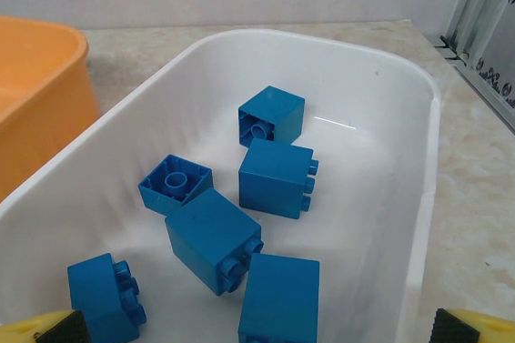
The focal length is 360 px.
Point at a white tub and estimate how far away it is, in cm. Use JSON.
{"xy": [372, 114], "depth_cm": 25.8}
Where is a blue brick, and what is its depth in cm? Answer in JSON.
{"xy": [279, 317], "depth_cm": 14.8}
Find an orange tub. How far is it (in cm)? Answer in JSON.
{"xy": [45, 57], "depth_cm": 28.0}
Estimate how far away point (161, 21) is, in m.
0.42
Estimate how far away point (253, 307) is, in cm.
15.1
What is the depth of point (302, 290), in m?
0.15
